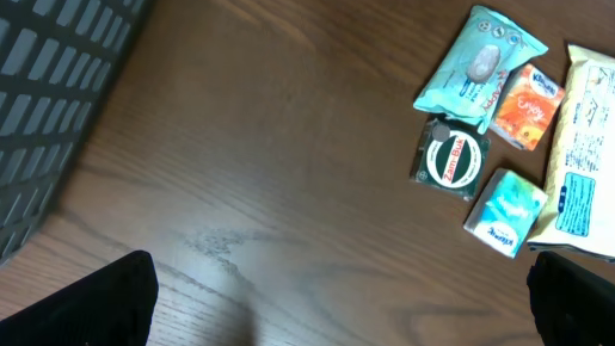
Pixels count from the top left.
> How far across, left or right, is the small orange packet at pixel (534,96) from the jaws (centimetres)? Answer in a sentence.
The lateral shift required before the jaws line up with the small orange packet at pixel (534,96) is 19.2 centimetres right.
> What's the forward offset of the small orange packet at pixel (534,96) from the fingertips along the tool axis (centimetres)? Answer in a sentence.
The along-axis distance from the fingertips to the small orange packet at pixel (534,96) works out to 29.0 centimetres.
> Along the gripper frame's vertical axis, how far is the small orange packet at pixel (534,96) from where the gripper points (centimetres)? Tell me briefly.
Go 5.9 centimetres down.
